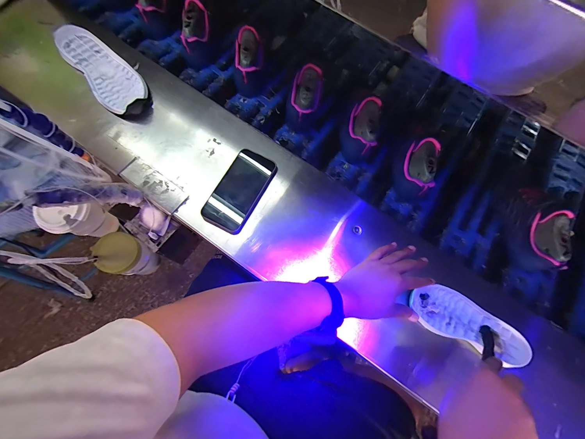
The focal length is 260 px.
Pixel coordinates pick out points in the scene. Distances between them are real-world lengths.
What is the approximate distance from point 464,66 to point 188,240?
2.287ft

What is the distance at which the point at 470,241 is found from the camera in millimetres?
546

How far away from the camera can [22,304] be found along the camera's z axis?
119.9 cm

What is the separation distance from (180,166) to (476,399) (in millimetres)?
581

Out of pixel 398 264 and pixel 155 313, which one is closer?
pixel 155 313

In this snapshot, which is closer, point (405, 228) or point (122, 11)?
point (405, 228)

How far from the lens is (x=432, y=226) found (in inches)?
21.77

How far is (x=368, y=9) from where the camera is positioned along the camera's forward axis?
94.7cm

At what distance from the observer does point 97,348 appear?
0.612 feet

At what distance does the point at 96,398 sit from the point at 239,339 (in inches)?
4.88

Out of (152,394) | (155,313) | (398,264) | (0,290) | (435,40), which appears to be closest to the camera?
(152,394)

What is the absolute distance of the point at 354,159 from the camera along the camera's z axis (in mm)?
583

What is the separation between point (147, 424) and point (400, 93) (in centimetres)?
77.8

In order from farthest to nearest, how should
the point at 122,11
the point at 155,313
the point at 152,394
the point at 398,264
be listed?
the point at 122,11
the point at 398,264
the point at 155,313
the point at 152,394

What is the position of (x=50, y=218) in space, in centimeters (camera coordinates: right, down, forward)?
(-45.7, -0.2, 48.5)

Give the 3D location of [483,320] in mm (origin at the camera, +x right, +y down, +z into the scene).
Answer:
(330, 175, 444)

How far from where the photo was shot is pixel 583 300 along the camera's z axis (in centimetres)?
53.6

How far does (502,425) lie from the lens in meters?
0.281

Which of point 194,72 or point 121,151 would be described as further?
point 194,72

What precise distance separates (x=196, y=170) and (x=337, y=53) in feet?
1.673

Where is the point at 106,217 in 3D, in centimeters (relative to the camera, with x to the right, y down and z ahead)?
(-41.3, -0.5, 57.0)

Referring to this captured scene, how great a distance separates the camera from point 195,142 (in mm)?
538

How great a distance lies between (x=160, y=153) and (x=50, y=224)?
0.231 m
